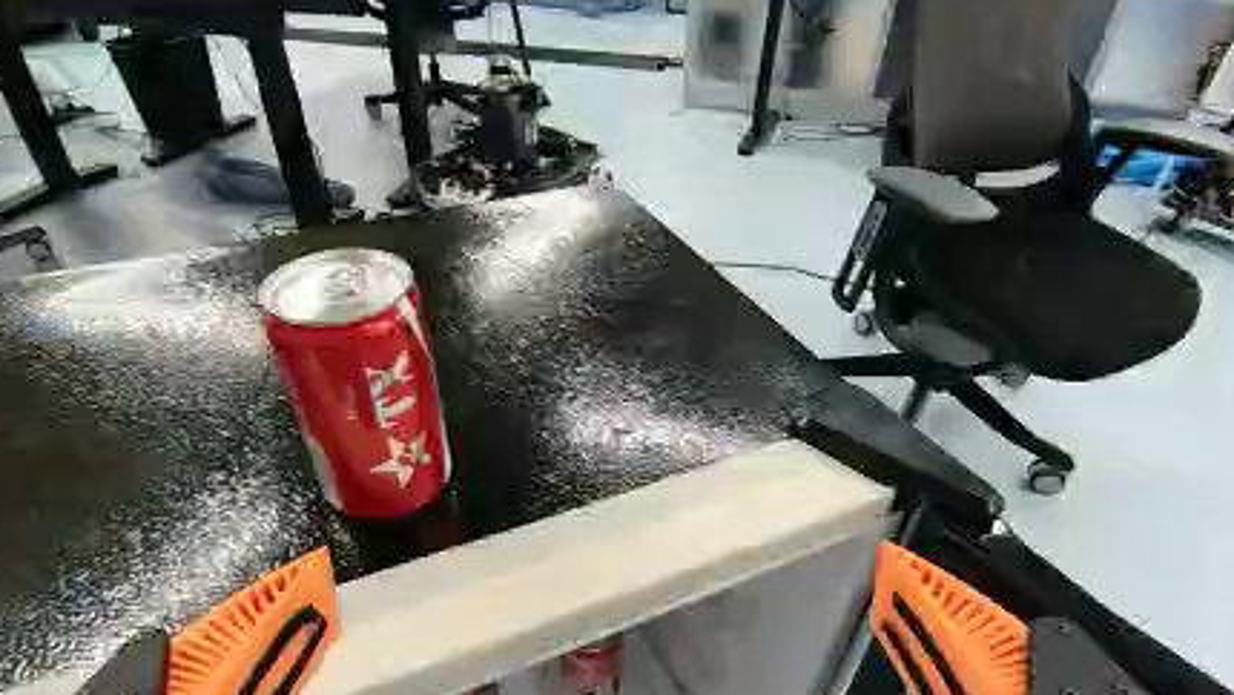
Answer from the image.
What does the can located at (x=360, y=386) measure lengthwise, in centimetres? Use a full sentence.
The maximum extent of the can located at (x=360, y=386) is roughly 11.4 cm.
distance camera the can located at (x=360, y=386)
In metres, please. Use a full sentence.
The camera sees the can located at (x=360, y=386) at a depth of 0.251 m.
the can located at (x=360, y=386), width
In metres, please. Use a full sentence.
From the image, the width of the can located at (x=360, y=386) is estimated at 0.055 m.
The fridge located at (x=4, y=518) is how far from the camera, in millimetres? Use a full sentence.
The z-distance from the camera to the fridge located at (x=4, y=518) is 290 mm.
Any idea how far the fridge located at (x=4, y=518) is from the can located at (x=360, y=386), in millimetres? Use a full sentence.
Measured point to point, the fridge located at (x=4, y=518) and the can located at (x=360, y=386) are 181 mm apart.
